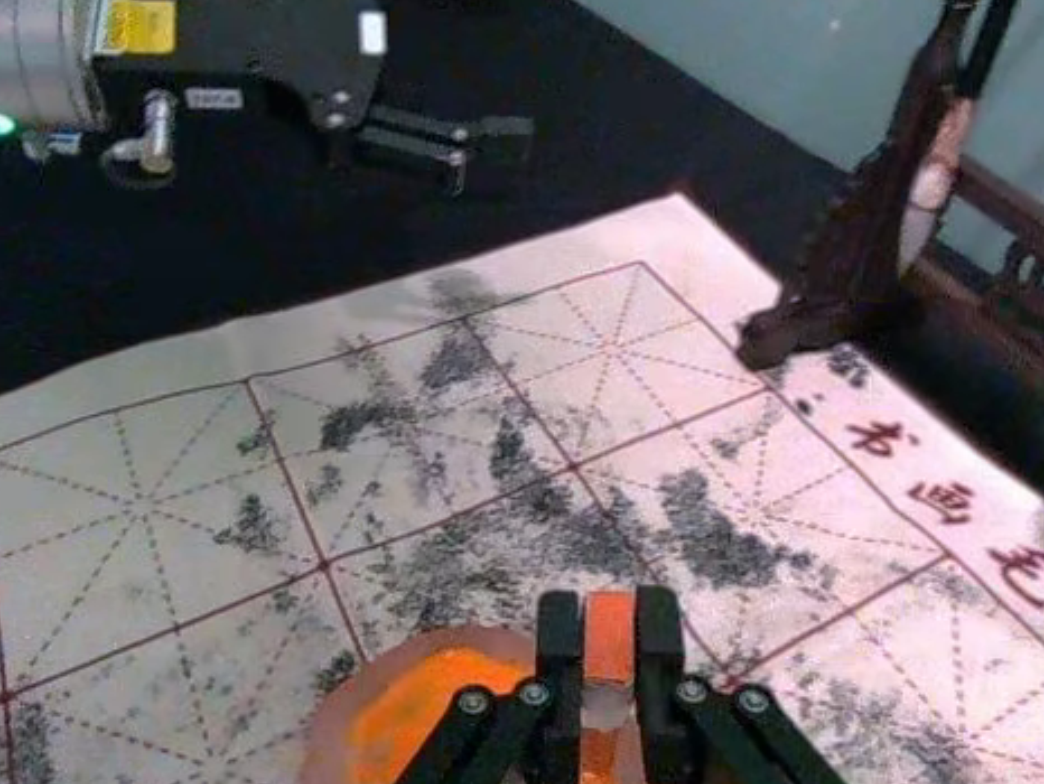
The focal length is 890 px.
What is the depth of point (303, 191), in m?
0.467
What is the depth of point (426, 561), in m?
0.304
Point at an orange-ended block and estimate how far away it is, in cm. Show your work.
Pixel: (610, 608)
Edges: (609, 592), (609, 682)
Span in pixels = 682 − 592 = 90 px
Real span ≈ 1.6 cm
Distance from the camera = focal length × real span / span in pixels = 890 × 1.6 / 90 = 15.8 cm
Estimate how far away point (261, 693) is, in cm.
26.6
